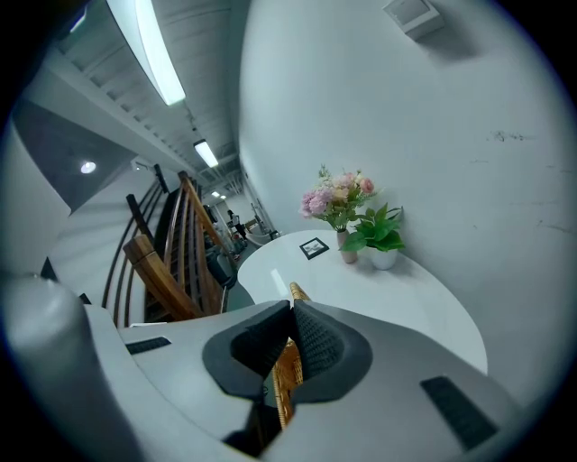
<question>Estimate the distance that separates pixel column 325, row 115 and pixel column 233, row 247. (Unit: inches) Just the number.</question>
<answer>156.1</answer>
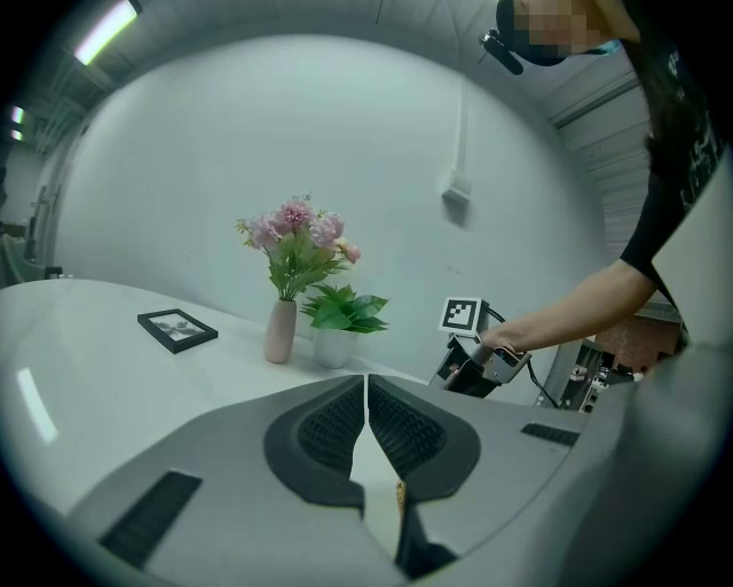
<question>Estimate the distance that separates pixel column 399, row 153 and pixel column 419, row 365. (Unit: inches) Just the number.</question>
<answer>28.2</answer>
